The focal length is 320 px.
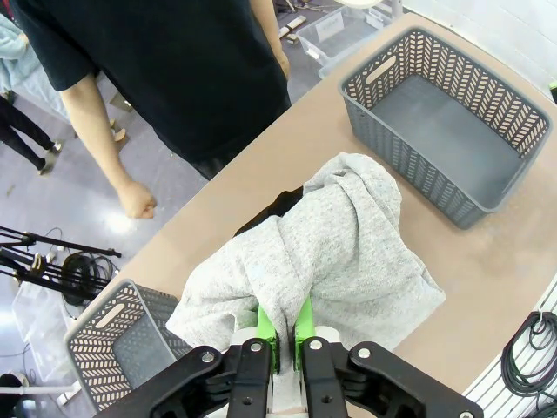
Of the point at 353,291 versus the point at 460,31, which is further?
the point at 460,31

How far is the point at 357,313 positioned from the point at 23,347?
9.271ft

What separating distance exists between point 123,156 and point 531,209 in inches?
87.44

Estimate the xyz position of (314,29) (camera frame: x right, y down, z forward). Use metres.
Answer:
(0.228, -1.129, 1.738)

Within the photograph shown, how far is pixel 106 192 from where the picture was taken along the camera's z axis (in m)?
1.935

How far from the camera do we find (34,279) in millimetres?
1140

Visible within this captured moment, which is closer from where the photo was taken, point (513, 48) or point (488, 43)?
point (513, 48)

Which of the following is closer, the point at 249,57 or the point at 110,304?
the point at 110,304

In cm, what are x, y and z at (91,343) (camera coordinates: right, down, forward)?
(-36.6, 26.2, 50.3)

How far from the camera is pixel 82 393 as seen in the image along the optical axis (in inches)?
58.57

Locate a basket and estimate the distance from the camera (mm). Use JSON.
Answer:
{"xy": [409, 148], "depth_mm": 411}

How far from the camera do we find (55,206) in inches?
82.08

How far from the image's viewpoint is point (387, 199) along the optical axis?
0.515 ft

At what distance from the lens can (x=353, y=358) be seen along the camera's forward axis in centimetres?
8.9

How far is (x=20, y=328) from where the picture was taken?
5.517 feet

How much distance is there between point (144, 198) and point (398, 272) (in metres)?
0.608

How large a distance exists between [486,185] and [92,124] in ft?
2.407

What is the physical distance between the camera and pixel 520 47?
116.7 centimetres
